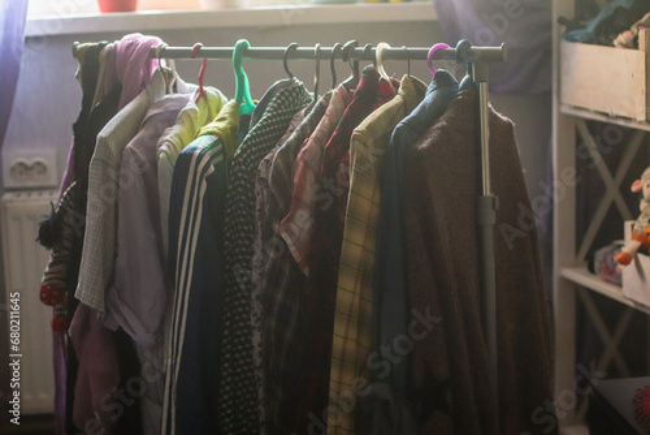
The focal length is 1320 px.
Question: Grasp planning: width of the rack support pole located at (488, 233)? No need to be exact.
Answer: 2 centimeters

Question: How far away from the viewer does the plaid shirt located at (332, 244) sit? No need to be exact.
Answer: 234 centimeters

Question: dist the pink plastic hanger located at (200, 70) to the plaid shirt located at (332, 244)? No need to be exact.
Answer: 58 centimeters

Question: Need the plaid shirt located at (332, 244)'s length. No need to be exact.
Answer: 63 centimeters

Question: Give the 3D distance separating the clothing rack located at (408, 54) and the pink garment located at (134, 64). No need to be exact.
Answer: 61 centimeters

